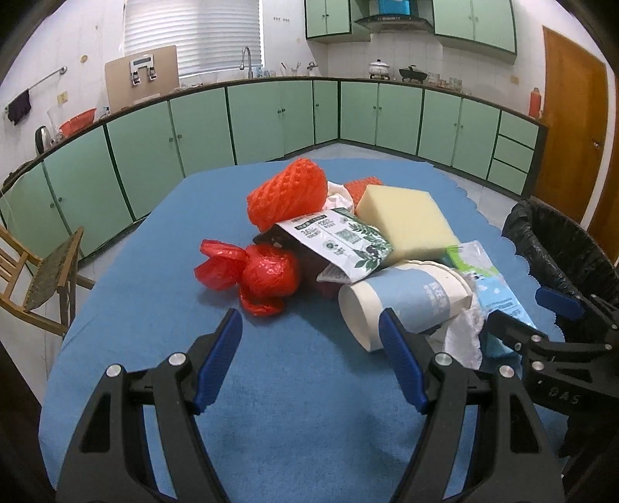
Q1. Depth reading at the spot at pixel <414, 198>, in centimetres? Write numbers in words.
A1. twenty-four centimetres

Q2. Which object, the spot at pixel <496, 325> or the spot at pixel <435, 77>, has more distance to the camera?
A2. the spot at pixel <435, 77>

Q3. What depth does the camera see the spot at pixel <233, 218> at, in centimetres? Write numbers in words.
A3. thirty-one centimetres

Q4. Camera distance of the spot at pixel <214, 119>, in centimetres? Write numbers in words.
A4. one hundred thirty-six centimetres

